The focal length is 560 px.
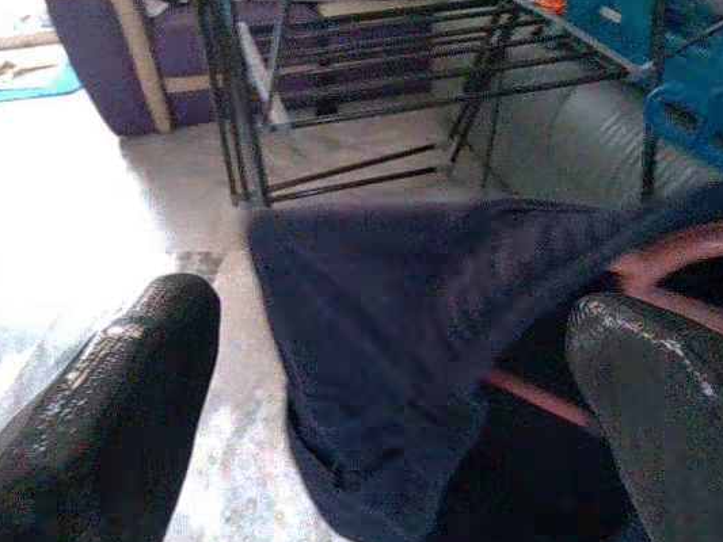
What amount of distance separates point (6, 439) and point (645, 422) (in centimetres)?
8.1

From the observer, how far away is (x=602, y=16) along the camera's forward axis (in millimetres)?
890

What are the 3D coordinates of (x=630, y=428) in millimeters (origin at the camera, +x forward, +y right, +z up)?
(83, 40, -24)

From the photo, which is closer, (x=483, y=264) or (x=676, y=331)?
(x=676, y=331)

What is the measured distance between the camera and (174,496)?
0.275 feet

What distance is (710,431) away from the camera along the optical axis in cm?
6.5

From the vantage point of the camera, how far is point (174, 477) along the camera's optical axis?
83mm

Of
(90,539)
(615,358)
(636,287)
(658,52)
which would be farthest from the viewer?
(658,52)

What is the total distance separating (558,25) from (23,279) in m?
1.137

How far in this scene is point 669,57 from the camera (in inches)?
30.96

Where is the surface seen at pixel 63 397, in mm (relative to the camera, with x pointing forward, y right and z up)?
(63, -34, -15)

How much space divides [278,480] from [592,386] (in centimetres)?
82.2

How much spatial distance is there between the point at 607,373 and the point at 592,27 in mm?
989

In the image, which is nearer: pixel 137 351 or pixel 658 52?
pixel 137 351

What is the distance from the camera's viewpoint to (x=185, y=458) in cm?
8.8

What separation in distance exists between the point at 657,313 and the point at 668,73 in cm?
87.4

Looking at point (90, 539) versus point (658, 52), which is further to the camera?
point (658, 52)

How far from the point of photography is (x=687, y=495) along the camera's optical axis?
0.069 meters

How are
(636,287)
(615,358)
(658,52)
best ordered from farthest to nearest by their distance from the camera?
(658,52), (636,287), (615,358)

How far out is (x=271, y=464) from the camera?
33.92 inches

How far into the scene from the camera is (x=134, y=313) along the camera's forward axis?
7.9 centimetres

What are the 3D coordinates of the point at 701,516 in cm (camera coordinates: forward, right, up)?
(6.7, 4.1, -3.0)
